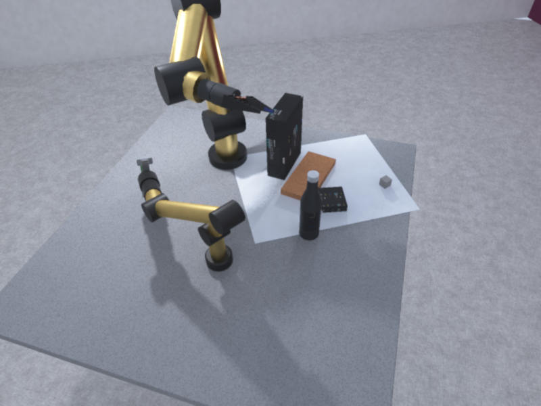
Seen from the camera, the bottle near (310,208) lies at a depth of 1.08 m.
The image puts the block near (385,181) at a depth of 1.31 m.
The camera is separated from the box near (333,199) by 1.26 m.
The range from the camera to the spot at (315,132) is 1.56 m.
In this photo, of the spot at (168,404) and the spot at (205,74), the one closer to the camera is the spot at (205,74).
The camera sees the spot at (143,175) at a depth of 1.19 m.
